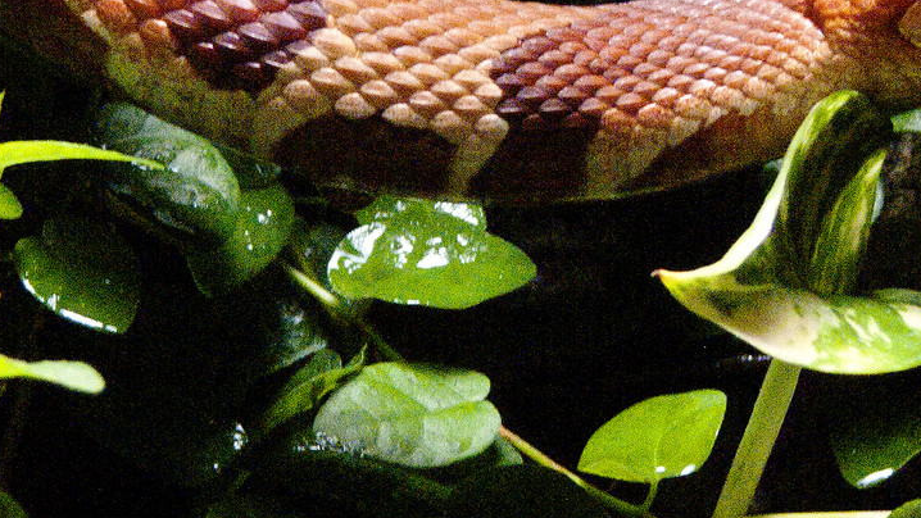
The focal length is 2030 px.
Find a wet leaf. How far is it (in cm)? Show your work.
Location: (426, 257)
Opposite edges: (332, 251), (538, 268)
Size in pixels = √((538 − 332)² + (268 − 251)²) = 207 px
Physical size ≈ 1.9 cm
Distance from the camera = focal length × physical size / size in pixels = 2030 × 1.9 / 207 = 18.6 cm
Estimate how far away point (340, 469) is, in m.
0.188
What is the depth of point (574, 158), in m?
0.204
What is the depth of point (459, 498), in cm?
18.9
